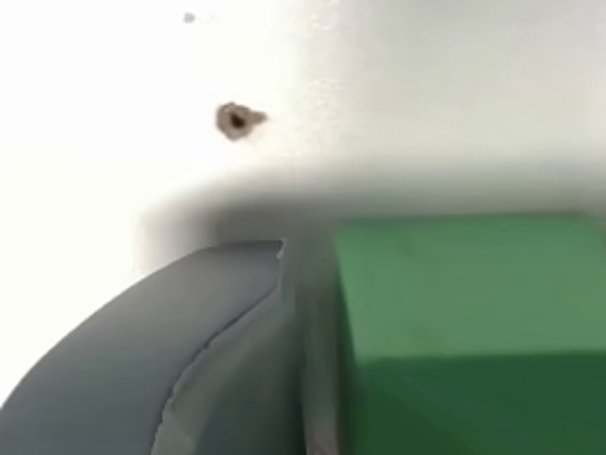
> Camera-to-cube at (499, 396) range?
The scene depth at the cube at (499, 396) is 11.0 cm.
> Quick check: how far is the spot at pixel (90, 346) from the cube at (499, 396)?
The spot at pixel (90, 346) and the cube at (499, 396) are 5.0 cm apart.
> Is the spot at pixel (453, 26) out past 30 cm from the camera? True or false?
False.
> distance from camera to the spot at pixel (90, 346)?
The photo places the spot at pixel (90, 346) at a depth of 9.6 cm.
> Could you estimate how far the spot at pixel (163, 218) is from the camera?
The camera is separated from the spot at pixel (163, 218) by 14.0 cm.
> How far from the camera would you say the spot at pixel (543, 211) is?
Relative to the camera, the spot at pixel (543, 211) sits at a depth of 14.1 cm.
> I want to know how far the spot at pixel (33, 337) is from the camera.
Looking through the camera, the spot at pixel (33, 337) is about 14.8 cm away.
